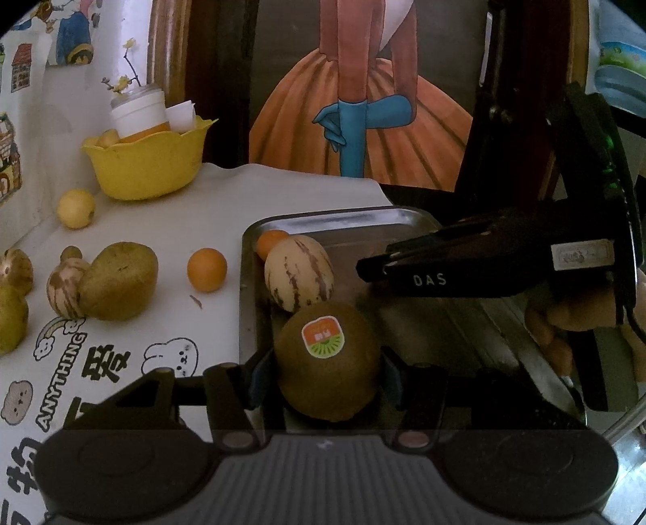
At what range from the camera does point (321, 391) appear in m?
0.128

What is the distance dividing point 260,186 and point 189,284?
0.242m

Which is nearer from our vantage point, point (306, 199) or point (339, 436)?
point (339, 436)

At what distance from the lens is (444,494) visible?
0.038m

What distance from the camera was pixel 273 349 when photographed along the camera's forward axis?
0.146 meters

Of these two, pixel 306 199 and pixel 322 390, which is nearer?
pixel 322 390

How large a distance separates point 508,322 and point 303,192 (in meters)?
0.327

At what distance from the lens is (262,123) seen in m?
0.660

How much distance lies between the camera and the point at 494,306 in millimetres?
218

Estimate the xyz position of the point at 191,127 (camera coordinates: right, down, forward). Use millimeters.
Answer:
(-210, -237, 391)

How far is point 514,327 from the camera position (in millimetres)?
196

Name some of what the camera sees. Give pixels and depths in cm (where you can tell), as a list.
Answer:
- lemon (75, 208): 27.2 cm
- striped melon (298, 271): 19.4 cm
- striped fruit (63, 287)
- kiwi (328, 366): 12.8 cm
- big brown fruit (119, 281): 16.5 cm
- tray (343, 220): 32.3 cm

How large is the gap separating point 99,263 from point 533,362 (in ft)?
1.030

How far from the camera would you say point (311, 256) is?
198mm

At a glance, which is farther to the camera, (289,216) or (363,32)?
(363,32)

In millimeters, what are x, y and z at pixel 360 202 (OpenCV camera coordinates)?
(49, -109, 415)

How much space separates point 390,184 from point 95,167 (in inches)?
27.94

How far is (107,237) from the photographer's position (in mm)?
282
